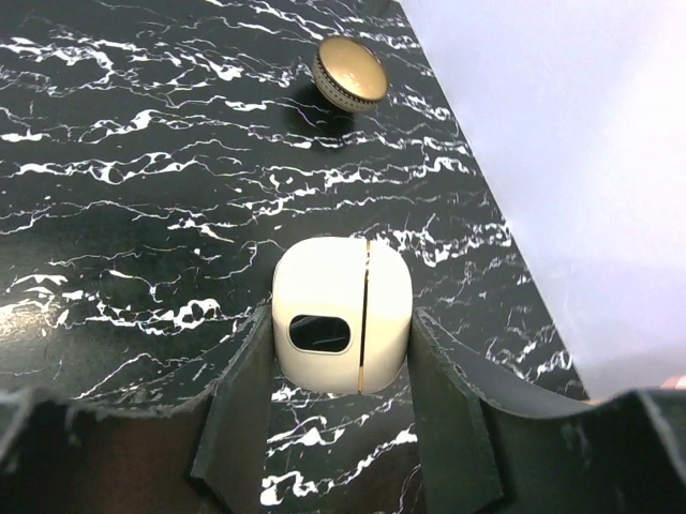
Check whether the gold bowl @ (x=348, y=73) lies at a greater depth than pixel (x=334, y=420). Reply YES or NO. YES
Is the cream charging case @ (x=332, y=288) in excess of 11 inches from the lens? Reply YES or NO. NO
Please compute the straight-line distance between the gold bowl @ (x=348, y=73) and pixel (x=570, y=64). 12.2 inches
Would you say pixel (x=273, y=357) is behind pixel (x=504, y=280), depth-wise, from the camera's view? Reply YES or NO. NO
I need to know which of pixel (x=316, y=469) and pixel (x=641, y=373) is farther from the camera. pixel (x=641, y=373)
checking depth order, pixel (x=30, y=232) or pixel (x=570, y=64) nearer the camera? pixel (x=30, y=232)
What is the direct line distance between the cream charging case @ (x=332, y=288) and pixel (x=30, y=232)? 13.6 inches
